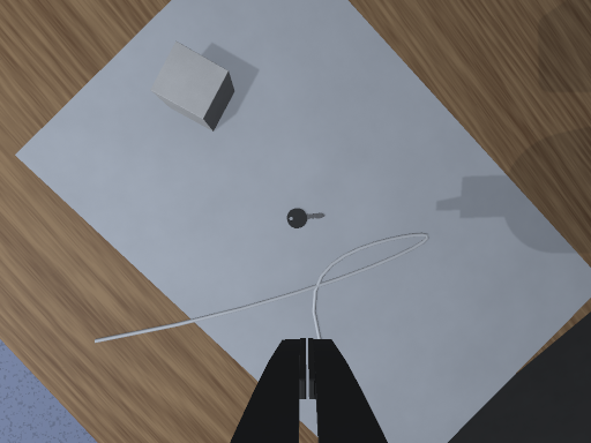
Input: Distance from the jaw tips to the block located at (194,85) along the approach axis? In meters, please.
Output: Approx. 0.219 m
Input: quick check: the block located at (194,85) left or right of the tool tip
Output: Left
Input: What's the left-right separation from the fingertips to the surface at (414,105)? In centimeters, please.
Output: Right: 11.9 cm
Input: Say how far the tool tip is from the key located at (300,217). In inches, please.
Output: Approx. 11.0 in
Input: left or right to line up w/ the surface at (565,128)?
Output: Right
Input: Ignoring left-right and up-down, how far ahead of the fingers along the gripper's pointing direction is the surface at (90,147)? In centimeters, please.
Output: Approx. 26.9 cm
